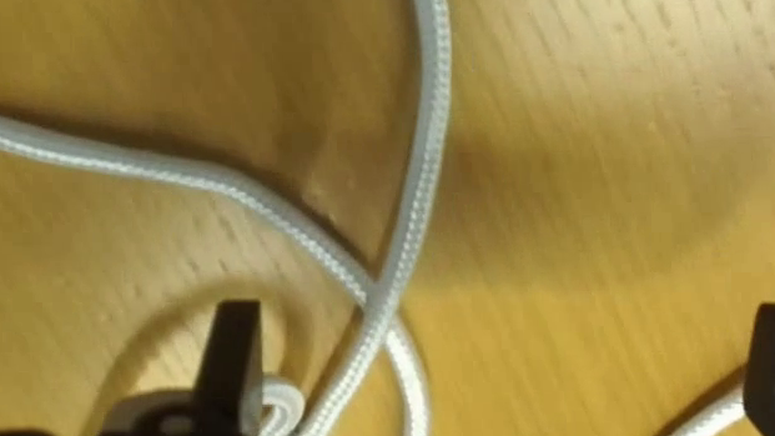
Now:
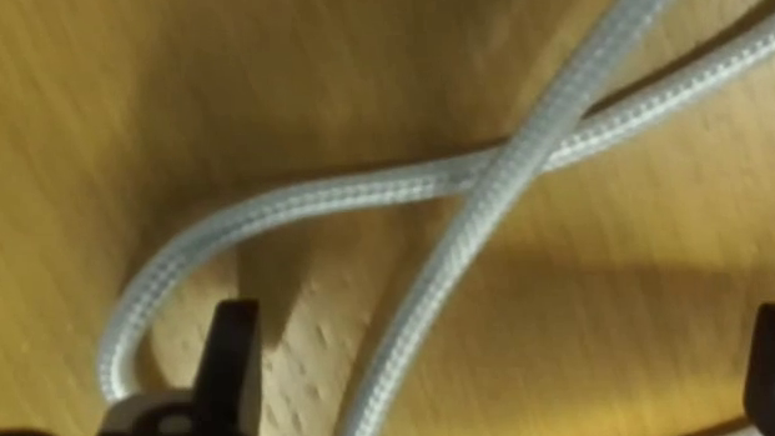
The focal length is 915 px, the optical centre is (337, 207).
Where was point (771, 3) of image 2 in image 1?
hidden
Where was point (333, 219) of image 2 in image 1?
out of view
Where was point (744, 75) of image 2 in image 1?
out of view
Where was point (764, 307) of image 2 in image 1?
on the gripper
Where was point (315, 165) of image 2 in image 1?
out of view
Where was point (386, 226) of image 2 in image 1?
out of view
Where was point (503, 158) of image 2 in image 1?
out of view
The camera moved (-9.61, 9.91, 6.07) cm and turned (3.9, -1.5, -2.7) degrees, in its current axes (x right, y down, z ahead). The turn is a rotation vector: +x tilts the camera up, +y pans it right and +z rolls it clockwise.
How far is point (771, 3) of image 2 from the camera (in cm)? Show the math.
Match in image 1: hidden, so can't triangulate
Depth by eye: about 15.0 cm
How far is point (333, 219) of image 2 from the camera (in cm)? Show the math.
Match in image 1: out of view, so can't triangulate
Depth by eye: about 16.3 cm
